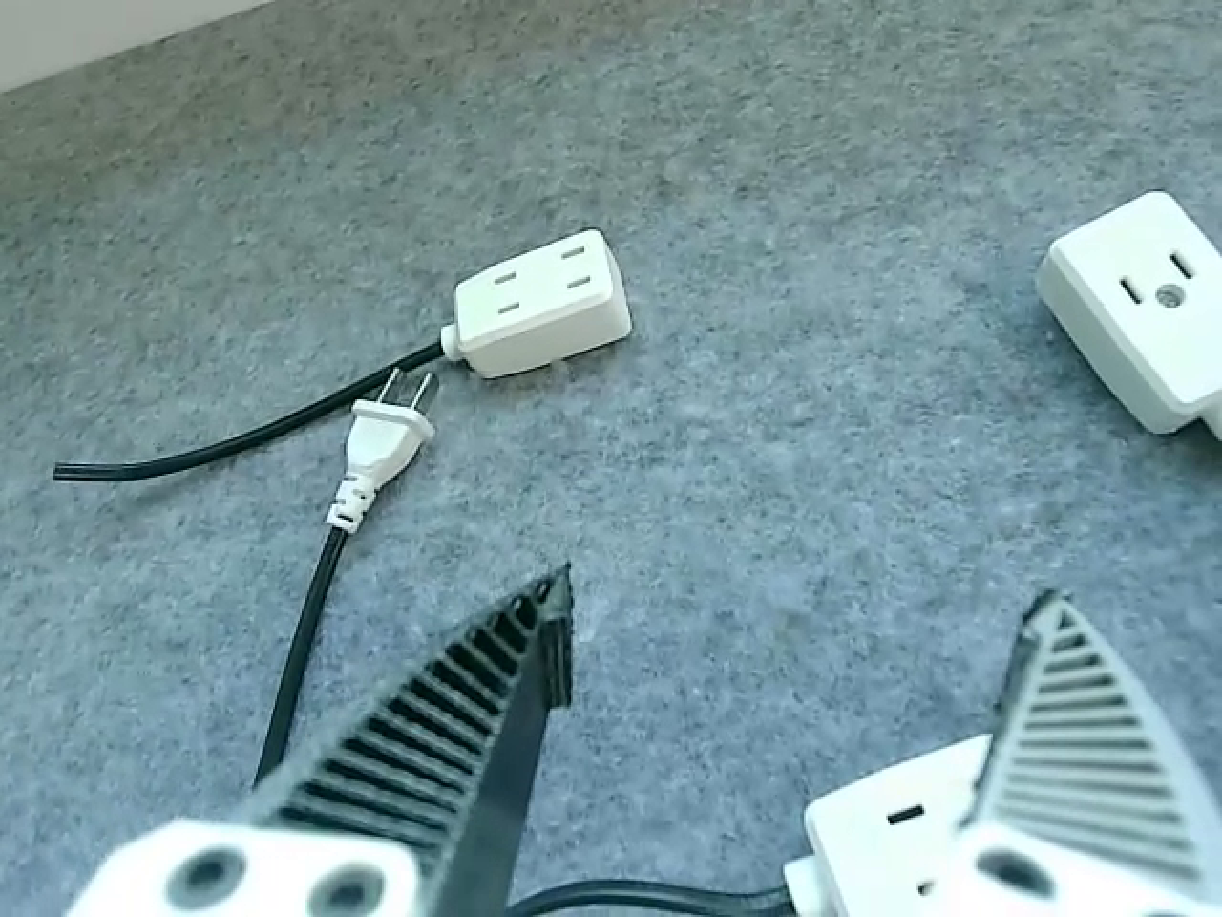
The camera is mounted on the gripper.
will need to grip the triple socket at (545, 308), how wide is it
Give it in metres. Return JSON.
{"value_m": 0.031}
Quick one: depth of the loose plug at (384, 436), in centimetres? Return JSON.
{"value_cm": 24.2}
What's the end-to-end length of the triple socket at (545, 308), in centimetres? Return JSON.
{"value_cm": 5.0}
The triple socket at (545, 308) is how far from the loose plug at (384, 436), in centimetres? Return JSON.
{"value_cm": 5.7}
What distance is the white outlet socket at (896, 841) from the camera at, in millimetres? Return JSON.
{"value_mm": 155}
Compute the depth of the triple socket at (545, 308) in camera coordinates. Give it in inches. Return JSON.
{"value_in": 9.3}
